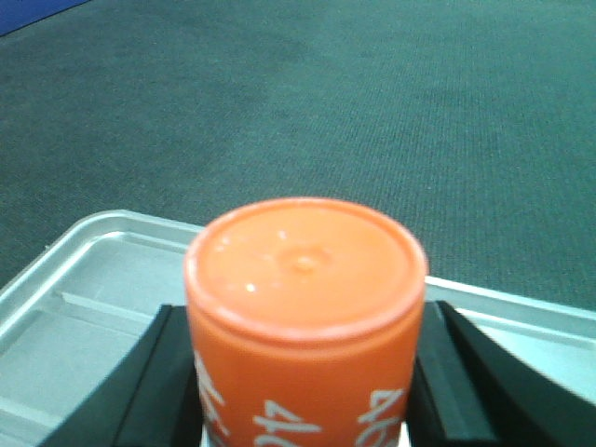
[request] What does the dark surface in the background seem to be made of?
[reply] It seems to be made of a woven or ribbed fabric.
[request] I need to know which is nearer the camera, the silver tray at (83, 279) or the upright orange capacitor at (306, 306).
[reply] The upright orange capacitor
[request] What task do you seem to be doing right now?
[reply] I seem to be holding an object between my gripper's fingers above a tray, either picking it up or putting it down.
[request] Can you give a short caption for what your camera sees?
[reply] Orange cylindrical object in a gripper over a silvery tray
